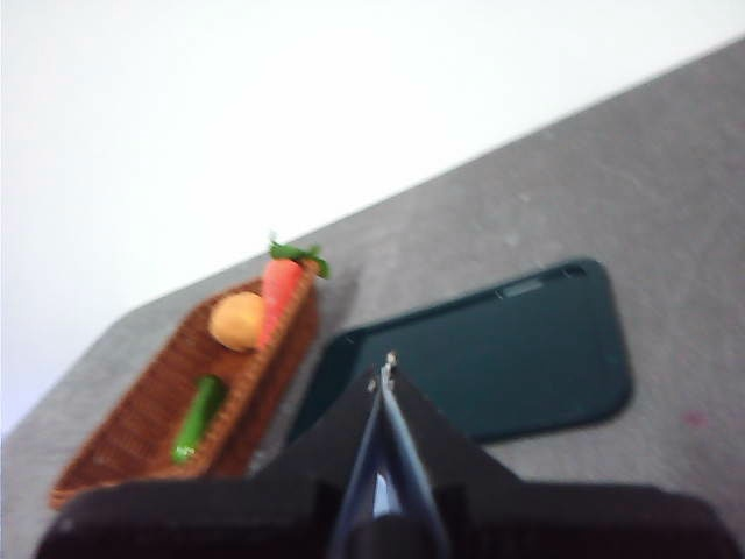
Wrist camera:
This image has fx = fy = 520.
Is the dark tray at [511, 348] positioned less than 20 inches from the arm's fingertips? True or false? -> True.
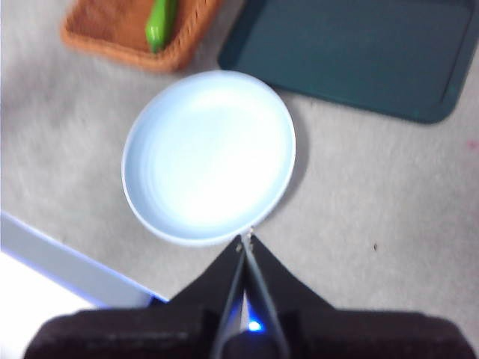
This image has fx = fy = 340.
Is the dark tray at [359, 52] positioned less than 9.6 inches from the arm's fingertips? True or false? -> False.
